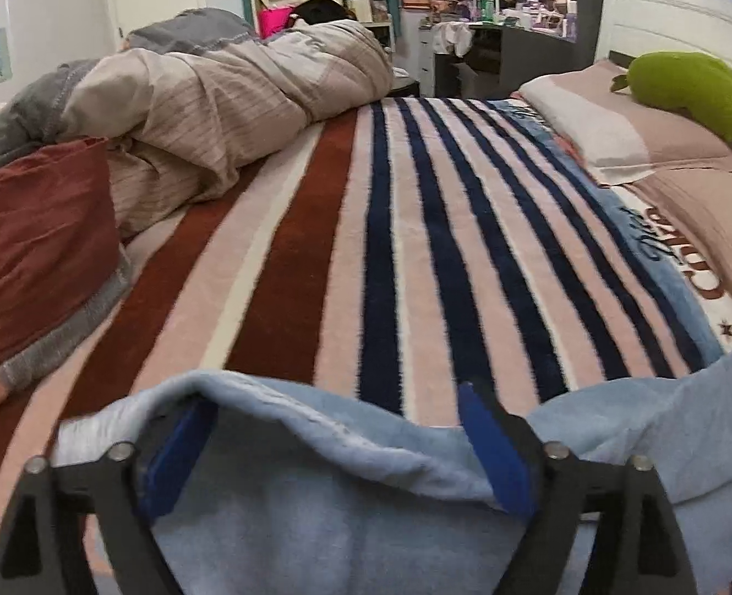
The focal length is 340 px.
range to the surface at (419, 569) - 0.137 m.
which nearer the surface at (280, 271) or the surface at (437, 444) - The surface at (437, 444).
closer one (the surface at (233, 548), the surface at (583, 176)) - The surface at (233, 548).
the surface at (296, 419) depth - 0.133 m.
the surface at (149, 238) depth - 0.381 m.
